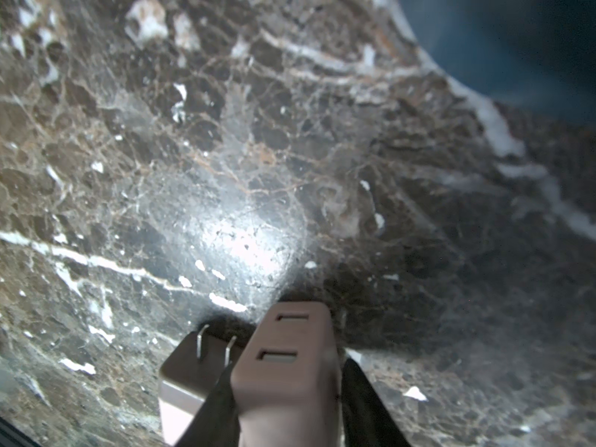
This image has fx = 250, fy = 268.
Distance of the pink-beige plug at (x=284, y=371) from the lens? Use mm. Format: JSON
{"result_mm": 70}
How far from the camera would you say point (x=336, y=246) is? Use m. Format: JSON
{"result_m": 0.093}
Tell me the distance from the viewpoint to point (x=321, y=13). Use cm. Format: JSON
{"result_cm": 7.4}
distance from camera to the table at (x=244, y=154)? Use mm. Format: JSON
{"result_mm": 91}
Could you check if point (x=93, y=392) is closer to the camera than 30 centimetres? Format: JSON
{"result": true}
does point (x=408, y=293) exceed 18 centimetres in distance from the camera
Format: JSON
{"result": false}
